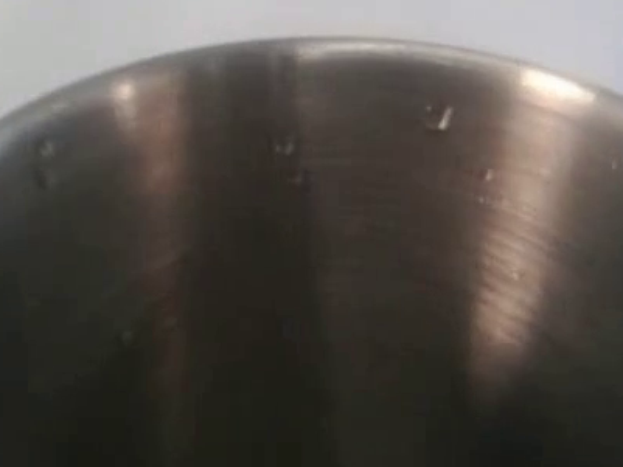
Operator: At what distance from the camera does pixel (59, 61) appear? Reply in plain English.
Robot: It's 364 mm away.
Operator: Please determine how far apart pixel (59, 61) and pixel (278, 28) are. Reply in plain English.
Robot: Around 112 mm, point to point.
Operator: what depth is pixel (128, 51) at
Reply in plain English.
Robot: Approximately 375 mm.
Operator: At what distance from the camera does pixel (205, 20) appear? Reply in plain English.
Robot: 383 mm from the camera.
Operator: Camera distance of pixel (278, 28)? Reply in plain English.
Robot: The camera is 400 mm from pixel (278, 28).
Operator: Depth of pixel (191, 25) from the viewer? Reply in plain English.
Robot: I'd estimate 381 mm.
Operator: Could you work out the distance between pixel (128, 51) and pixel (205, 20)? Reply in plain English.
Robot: The distance is about 42 mm.
